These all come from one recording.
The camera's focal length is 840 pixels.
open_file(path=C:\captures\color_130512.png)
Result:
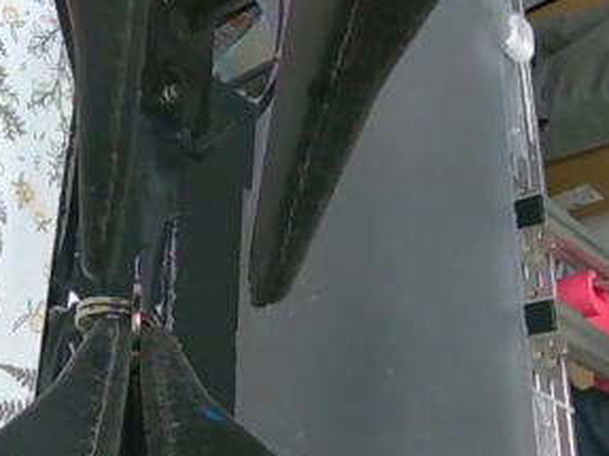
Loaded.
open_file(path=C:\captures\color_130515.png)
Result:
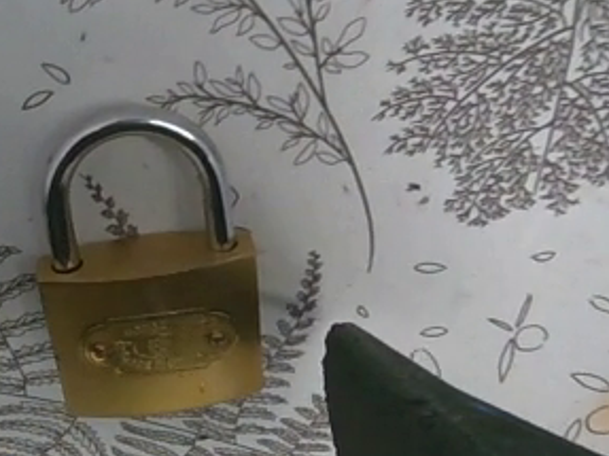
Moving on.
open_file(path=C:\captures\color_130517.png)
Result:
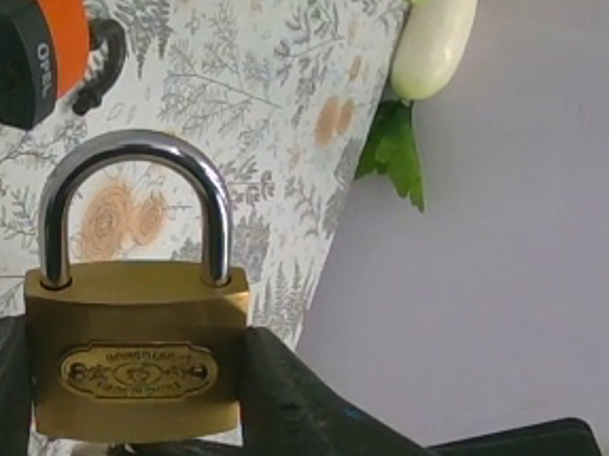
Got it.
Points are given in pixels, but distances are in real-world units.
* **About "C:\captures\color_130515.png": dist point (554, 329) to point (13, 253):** 10.6 centimeters
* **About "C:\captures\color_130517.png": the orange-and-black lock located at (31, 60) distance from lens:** 27.5 centimeters
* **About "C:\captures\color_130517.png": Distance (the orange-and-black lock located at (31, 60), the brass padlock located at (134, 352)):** 17.3 centimeters
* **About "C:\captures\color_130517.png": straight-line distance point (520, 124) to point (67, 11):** 53.4 centimeters
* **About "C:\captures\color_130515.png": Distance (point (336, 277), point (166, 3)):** 6.0 centimeters
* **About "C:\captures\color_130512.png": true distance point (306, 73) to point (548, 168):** 220.9 centimeters
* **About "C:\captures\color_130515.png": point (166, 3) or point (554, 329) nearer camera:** Point (166, 3)
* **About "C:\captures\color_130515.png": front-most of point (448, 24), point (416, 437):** Point (416, 437)
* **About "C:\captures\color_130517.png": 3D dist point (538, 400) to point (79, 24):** 55.4 centimeters
